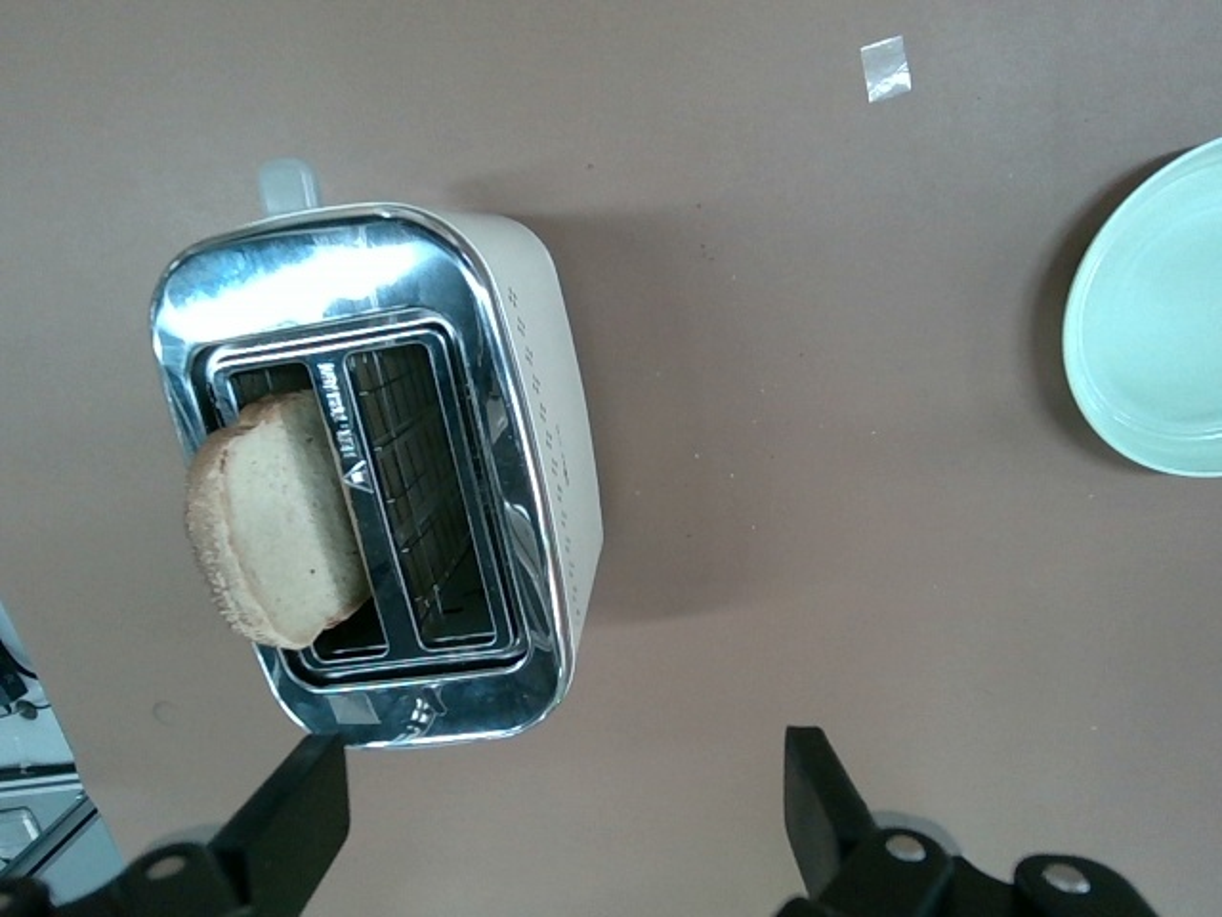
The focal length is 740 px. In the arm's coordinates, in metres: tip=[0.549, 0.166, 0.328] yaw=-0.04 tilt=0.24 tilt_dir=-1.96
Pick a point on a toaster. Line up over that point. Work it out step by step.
Toaster: pixel (545, 440)
Going straight down, the gripper lands at: (642, 401)
Offset right in the image: about -0.037 m
Offset up in the image: about 0.019 m (measured parallel to the ground, though from here the point appears below the landing spot)
Image right, in the arm's axes = (cos(yaw), sin(yaw)) = (cos(-0.04), sin(-0.04)) = (0.999, -0.040)
Image up, in the arm's axes = (-sin(yaw), cos(yaw)) = (0.040, 0.999)
Move = offset right * image right + offset up * image up = -0.037 * (0.999, -0.040) + 0.019 * (0.040, 0.999) = (-0.036, 0.020) m
Target = tip + move = (0.549, 0.166) + (-0.036, 0.020) = (0.513, 0.186) m
Length of the move = sqrt((-0.036)^2 + 0.020^2) = 0.041 m
Lined up to begin with (within 0.02 m)? 0.041 >= 0.02, so no
